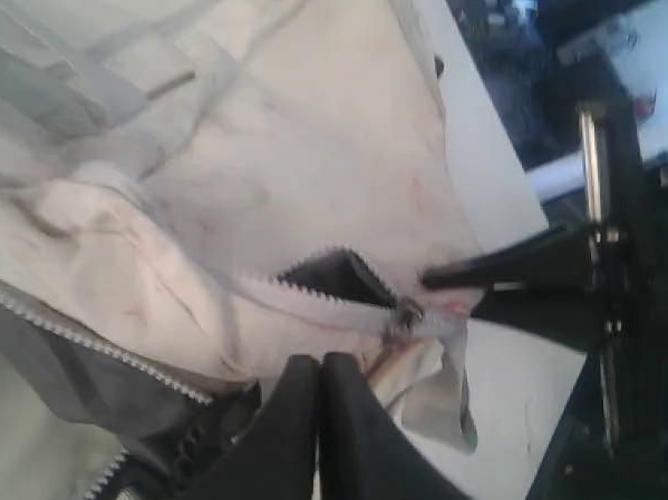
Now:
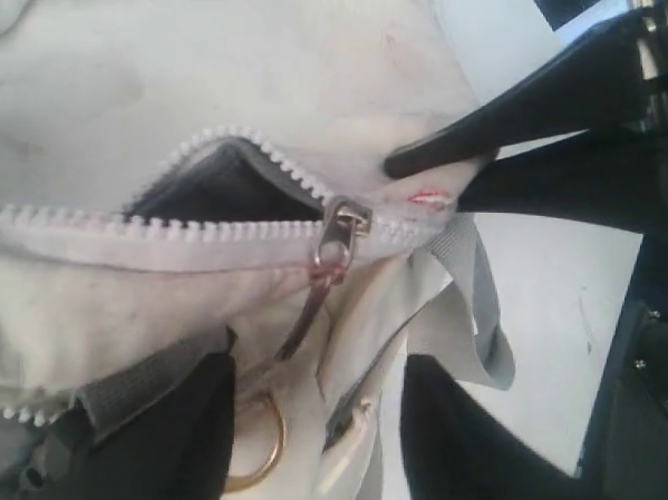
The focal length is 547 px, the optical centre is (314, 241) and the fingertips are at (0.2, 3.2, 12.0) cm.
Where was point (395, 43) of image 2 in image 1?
[420, 186]
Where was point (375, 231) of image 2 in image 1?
[425, 322]
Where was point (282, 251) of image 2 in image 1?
[373, 323]
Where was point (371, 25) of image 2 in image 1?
[404, 169]
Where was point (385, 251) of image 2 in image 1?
[424, 336]
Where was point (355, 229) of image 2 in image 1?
[415, 319]
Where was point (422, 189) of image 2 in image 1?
[450, 301]
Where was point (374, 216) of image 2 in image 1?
[425, 313]
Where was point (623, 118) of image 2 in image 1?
[578, 282]
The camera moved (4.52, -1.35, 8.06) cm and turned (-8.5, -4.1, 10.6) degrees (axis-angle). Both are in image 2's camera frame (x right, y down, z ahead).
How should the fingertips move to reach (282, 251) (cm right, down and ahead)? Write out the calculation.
Same point in image 1: (373, 323)
Lens distortion: small
Corrected for the turn = (373, 323) rotated by (8.5, 4.1, -10.6) degrees = (419, 226)
Shift in x = 419 − 282 = 137 px
Pixels from centre = 419 − 314 = 105 px
Depth = (focal length × move right − pixels from centre × move ahead) / shift = (547 × 4.52 − 105 × 8.06) / 137 = (2472.44 − 846.3) / 137 = 1626.14 / 137 = 11.9 cm
Right of the camera = (x − centre x) × depth / focal length = (282 − 314) × 11.9 / 547 = -0.7 cm
Down from the camera = (y − centre y) × depth / focal length = (251 − 241) × 11.9 / 547 = 0.2 cm
From the fingertips = (right, down, depth) − fingertips = (-0.7, 0.2, 11.9) − (0.2, 3.2, 12.0) = (-0.9, -3.0, -0.1) cm
If I closed now, would that point be between the fingertips? no
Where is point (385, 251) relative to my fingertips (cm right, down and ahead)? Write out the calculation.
Same point in image 1: (424, 336)
Lens distortion: small
Corrected for the turn = (424, 336) rotated by (8.5, 4.1, -10.6) degrees = (472, 230)
Shift in x = 472 − 385 = 87 px
Pixels from centre = 472 − 314 = 158 px
Depth = (focal length × move right − pixels from centre × move ahead) / shift = (547 × 4.52 − 158 × 8.06) / 87 = (2472.44 − 1273.48) / 87 = 1198.96 / 87 = 13.8 cm
Right of the camera = (x − centre x) × depth / focal length = (385 − 314) × 13.8 / 547 = 1.8 cm
Down from the camera = (y − centre y) × depth / focal length = (251 − 241) × 13.8 / 547 = 0.3 cm
From the fingertips = (right, down, depth) − fingertips = (1.8, 0.3, 13.8) − (0.2, 3.2, 12.0) = (1.6, -2.9, 1.8) cm
If I closed now, would that point be between the fingertips? no
